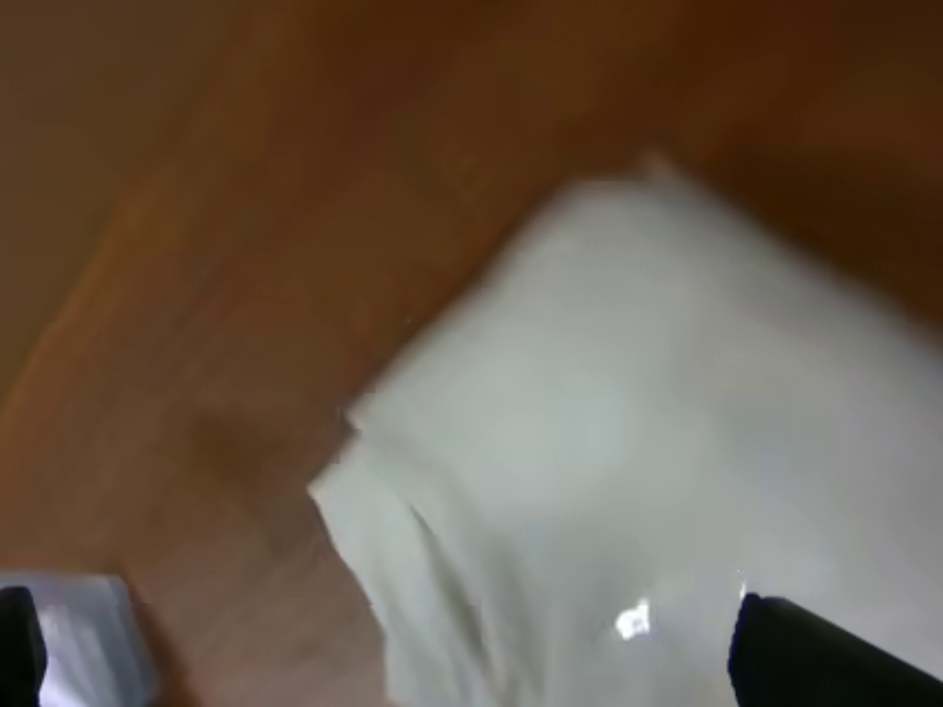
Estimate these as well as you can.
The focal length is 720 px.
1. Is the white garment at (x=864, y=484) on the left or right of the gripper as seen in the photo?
right
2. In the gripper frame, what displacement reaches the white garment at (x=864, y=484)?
11.7 centimetres right; 3.3 centimetres down; 8.2 centimetres forward
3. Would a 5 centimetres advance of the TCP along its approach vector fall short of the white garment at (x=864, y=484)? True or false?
true
